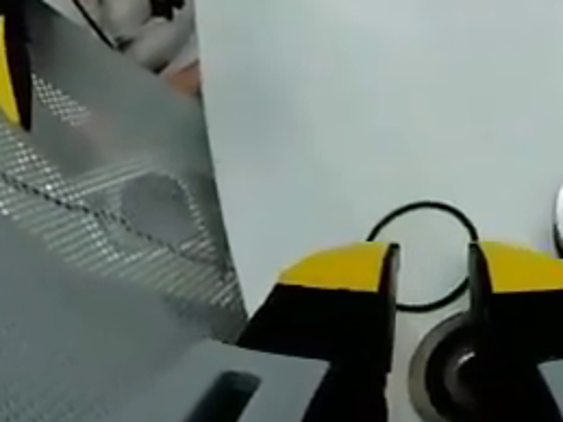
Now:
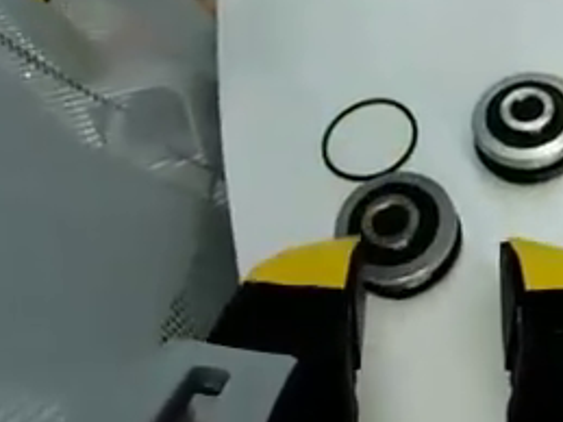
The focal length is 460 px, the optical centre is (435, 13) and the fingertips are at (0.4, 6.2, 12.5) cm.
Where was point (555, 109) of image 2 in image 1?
out of view
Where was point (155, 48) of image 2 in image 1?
[135, 145]
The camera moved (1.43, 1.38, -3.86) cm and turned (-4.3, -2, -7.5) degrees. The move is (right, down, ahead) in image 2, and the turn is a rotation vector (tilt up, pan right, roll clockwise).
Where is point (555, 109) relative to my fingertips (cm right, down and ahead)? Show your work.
Same point in image 1: out of view, so can't triangulate
Estimated depth ≈ 16.1 cm
Right of the camera ≈ 4.4 cm
Down from the camera ≈ 3.5 cm
From the fingertips = (right, down, depth) − fingertips = (4.4, 3.5, 16.1) − (0.4, 6.2, 12.5) = (4.0, -2.7, 3.6) cm
Between the fingers? no
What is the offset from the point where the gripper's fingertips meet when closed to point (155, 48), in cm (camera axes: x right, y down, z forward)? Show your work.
Same point in image 1: (135, 145)
Lens distortion: too large to triangulate
Estimated depth ≈ 25.7 cm
Right of the camera ≈ -18.0 cm
Down from the camera ≈ 2.3 cm
From the fingertips = (right, down, depth) − fingertips = (-18.0, 2.3, 25.7) − (0.4, 6.2, 12.5) = (-18.4, -3.9, 13.2) cm
Between the fingers? no
